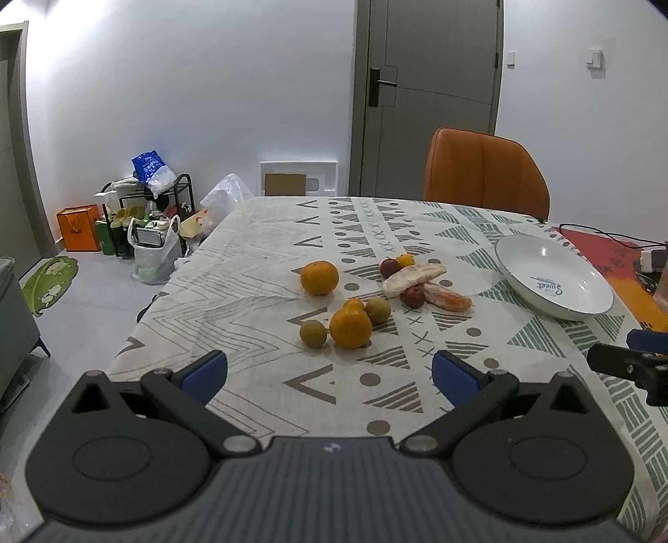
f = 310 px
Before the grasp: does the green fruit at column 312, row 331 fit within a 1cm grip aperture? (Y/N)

N

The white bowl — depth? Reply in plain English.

40.2cm from the camera.

